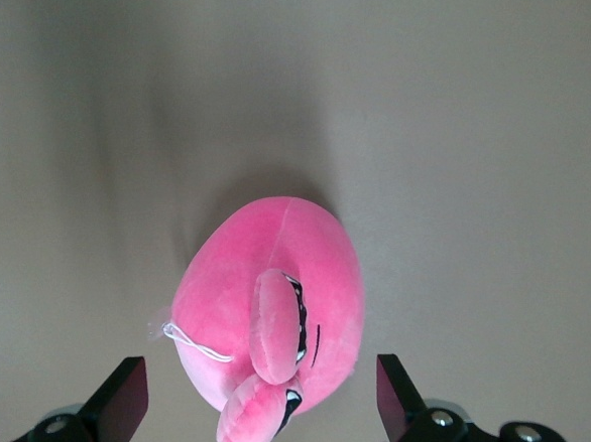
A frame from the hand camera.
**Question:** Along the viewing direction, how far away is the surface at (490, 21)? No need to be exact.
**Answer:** Approx. 37 centimeters.

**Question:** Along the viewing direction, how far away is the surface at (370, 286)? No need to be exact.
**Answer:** Approx. 39 centimeters.

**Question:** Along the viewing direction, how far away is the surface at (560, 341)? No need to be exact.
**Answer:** Approx. 39 centimeters.

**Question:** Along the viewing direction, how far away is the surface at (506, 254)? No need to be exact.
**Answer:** Approx. 38 centimeters.

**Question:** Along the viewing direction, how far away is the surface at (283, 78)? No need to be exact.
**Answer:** Approx. 38 centimeters.

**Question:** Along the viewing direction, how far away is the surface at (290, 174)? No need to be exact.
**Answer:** Approx. 39 centimeters.

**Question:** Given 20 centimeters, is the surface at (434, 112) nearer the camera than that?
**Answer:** No.

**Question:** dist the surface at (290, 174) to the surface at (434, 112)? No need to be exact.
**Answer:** Approx. 15 centimeters.

